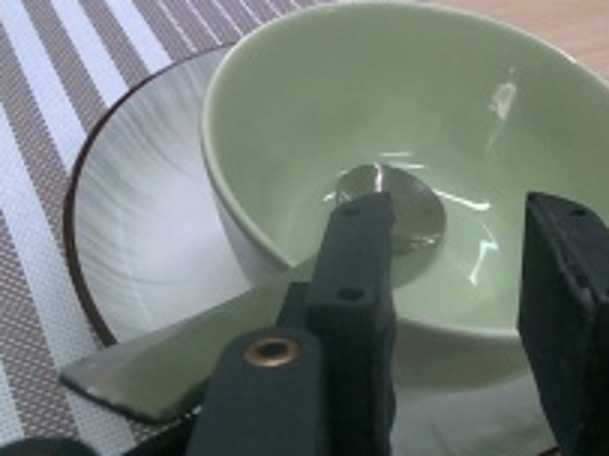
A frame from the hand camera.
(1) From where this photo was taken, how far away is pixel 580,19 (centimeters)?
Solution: 36.5
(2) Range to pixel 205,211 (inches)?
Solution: 8.9
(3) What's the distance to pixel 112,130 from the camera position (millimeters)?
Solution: 210
